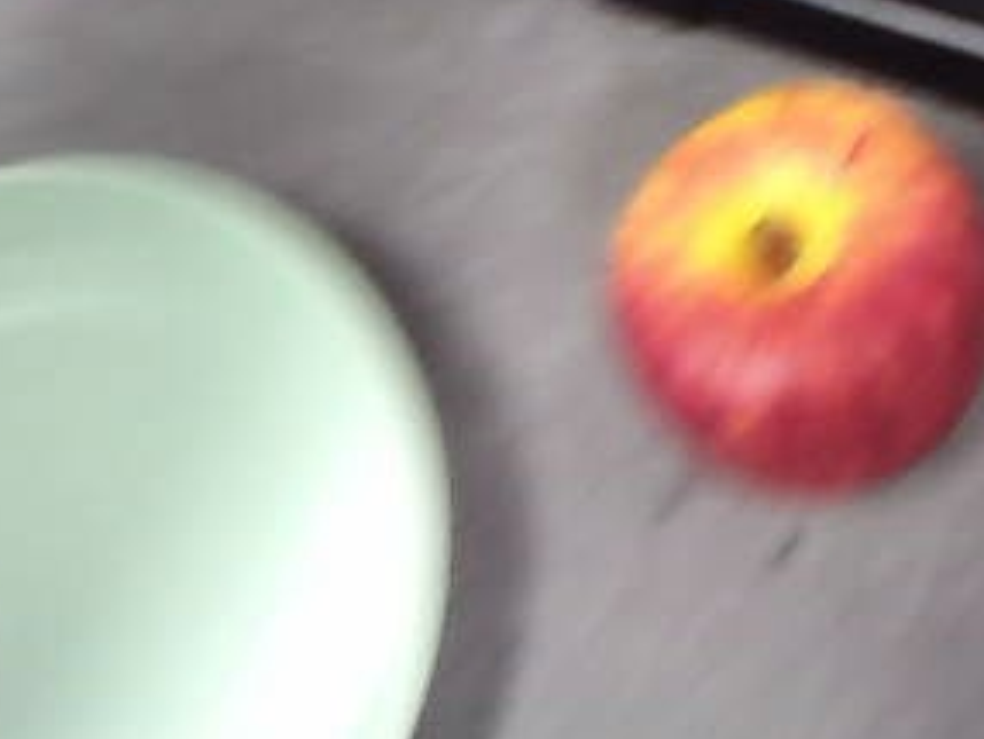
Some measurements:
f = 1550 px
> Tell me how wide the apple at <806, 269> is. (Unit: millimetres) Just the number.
66
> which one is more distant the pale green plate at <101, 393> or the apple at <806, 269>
pale green plate
